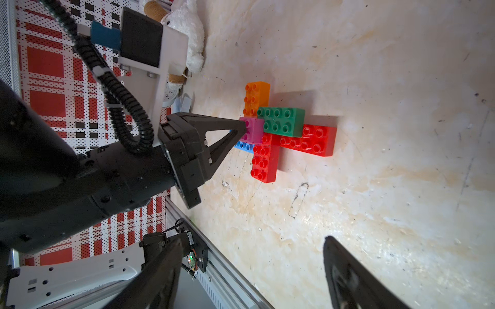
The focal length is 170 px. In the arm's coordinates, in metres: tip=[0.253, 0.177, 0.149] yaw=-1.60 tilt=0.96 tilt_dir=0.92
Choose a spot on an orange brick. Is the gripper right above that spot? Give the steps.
Orange brick: pixel (256, 89)
Where the gripper would land: (349, 205)
Offset right in the picture ≈ -0.100 m
Offset up in the picture ≈ 0.137 m
Picture right, in the arm's axes = (cos(yaw), sin(yaw)) = (cos(-1.60), sin(-1.60)) = (-0.029, -1.000)
Picture up, in the arm's axes = (-sin(yaw), cos(yaw)) = (1.000, -0.029)
Move = offset right × picture right + offset up × picture up = -0.100 × (-0.029, -1.000) + 0.137 × (1.000, -0.029) = (0.140, 0.096) m
New position = tip + move = (0.253, 0.177) + (0.140, 0.096) = (0.393, 0.273) m
Length of the move = √(0.140² + 0.096²) = 0.170 m
Lined up (within 0.02 m)? 0.170 ≥ 0.02, so no
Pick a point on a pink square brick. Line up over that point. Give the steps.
Pink square brick: pixel (253, 135)
Where the gripper would land: (349, 205)
Offset right in the picture ≈ -0.094 m
Offset up in the picture ≈ 0.075 m
Picture right, in the arm's axes = (cos(yaw), sin(yaw)) = (cos(-1.60), sin(-1.60)) = (-0.029, -1.000)
Picture up, in the arm's axes = (-sin(yaw), cos(yaw)) = (1.000, -0.029)
Move = offset right × picture right + offset up × picture up = -0.094 × (-0.029, -1.000) + 0.075 × (1.000, -0.029) = (0.078, 0.092) m
New position = tip + move = (0.253, 0.177) + (0.078, 0.092) = (0.331, 0.269) m
Length of the move = √(0.078² + 0.092²) = 0.121 m
Lined up already (within 0.02 m)? 0.121 ≥ 0.02, so no
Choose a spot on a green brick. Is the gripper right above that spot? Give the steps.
Green brick: pixel (284, 119)
Where the gripper would land: (349, 205)
Offset right in the picture ≈ -0.056 m
Offset up in the picture ≈ 0.091 m
Picture right, in the arm's axes = (cos(yaw), sin(yaw)) = (cos(-1.60), sin(-1.60)) = (-0.029, -1.000)
Picture up, in the arm's axes = (-sin(yaw), cos(yaw)) = (1.000, -0.029)
Move = offset right × picture right + offset up × picture up = -0.056 × (-0.029, -1.000) + 0.091 × (1.000, -0.029) = (0.093, 0.053) m
New position = tip + move = (0.253, 0.177) + (0.093, 0.053) = (0.346, 0.230) m
Length of the move = √(0.093² + 0.053²) = 0.107 m
Lined up (within 0.02 m)? 0.107 ≥ 0.02, so no
